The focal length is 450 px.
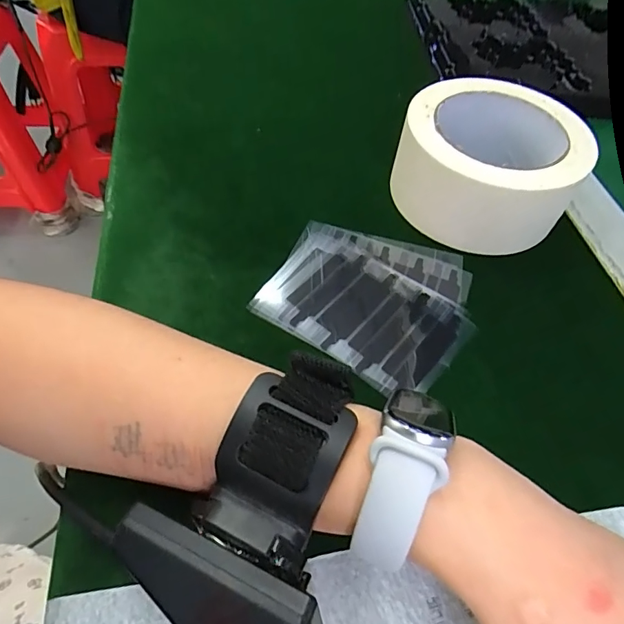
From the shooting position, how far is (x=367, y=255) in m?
0.28

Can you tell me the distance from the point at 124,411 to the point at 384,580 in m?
0.12

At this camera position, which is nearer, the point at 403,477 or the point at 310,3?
the point at 403,477

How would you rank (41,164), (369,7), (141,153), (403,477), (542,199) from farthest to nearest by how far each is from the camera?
(41,164), (369,7), (141,153), (542,199), (403,477)

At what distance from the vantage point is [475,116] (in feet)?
0.99

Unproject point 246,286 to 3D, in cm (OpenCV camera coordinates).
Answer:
(-3.8, -1.5, 25.8)

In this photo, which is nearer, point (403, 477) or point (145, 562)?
point (403, 477)

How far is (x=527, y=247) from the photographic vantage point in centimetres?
29.3

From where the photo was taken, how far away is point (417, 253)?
0.924 feet

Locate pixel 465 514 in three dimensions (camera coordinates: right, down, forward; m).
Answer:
(0.043, 0.056, 0.125)

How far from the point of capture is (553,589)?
11.8 centimetres

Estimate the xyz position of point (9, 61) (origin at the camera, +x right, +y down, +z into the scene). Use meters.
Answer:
(-0.736, -0.609, 1.099)

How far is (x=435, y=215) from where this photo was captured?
26.5cm

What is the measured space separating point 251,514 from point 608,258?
27.4cm

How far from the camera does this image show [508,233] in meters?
0.27

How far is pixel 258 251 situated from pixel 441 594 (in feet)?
0.66

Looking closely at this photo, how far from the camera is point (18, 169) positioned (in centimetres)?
114.3

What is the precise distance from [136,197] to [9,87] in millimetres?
1212

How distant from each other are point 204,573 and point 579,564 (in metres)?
0.11

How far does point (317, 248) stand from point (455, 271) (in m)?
0.09

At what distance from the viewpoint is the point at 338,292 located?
0.846ft

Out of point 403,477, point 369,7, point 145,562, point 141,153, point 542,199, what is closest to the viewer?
point 403,477
